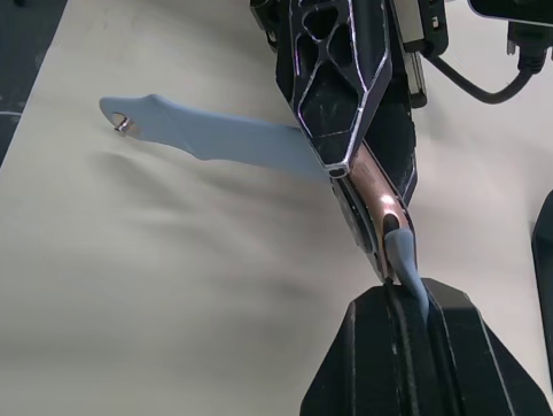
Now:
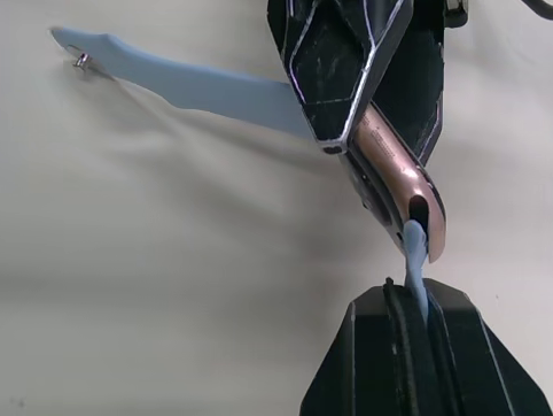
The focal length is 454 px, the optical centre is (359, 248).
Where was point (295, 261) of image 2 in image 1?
[289, 323]
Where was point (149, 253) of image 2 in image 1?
[165, 321]
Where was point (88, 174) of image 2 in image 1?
[112, 254]
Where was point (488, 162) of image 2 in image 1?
[450, 229]
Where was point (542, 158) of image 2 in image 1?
[497, 223]
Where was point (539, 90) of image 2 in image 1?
[492, 164]
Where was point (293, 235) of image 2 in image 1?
[286, 300]
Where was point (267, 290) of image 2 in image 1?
[266, 349]
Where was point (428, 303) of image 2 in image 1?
on the gripper
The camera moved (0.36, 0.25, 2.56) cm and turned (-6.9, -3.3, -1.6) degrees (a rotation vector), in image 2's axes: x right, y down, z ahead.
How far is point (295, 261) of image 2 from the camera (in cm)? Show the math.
In image 1: (289, 323)
Lens distortion: small
Without the rotation = (289, 323) rotated by (6.9, 3.3, 1.6) degrees = (315, 266)
Disparity in x = 315 − 295 = 20 px
Pixels from centre = 315 − 359 = -44 px
Depth = (focal length × move right − pixels from centre × move ahead) ÷ disparity = (454 × 0.36 − (-44) × 2.56) ÷ 20 = (163.44 − (-112.64)) ÷ 20 = 276.08 ÷ 20 = 13.8 cm
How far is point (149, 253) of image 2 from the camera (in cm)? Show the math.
In image 1: (165, 321)
Lens distortion: small
Without the rotation = (165, 321) rotated by (6.9, 3.3, 1.6) degrees = (196, 260)
Disparity in x = 196 − 149 = 47 px
Pixels from centre = 196 − 359 = -163 px
Depth = (focal length × move right − pixels from centre × move ahead) ÷ disparity = (454 × 0.36 − (-163) × 2.56) ÷ 47 = (163.44 − (-417.28)) ÷ 47 = 580.72 ÷ 47 = 12.4 cm
